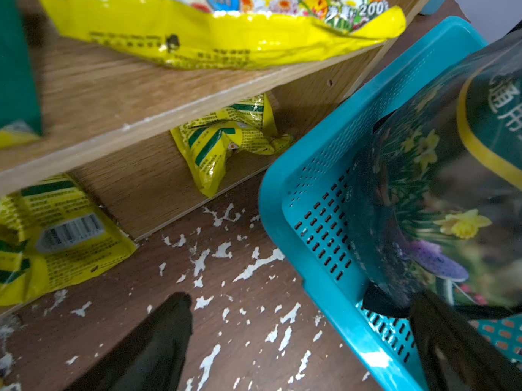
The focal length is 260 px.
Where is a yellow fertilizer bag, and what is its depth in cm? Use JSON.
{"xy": [201, 0], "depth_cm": 7.5}
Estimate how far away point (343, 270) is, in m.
0.26
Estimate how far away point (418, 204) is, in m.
0.15
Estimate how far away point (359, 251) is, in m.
0.23
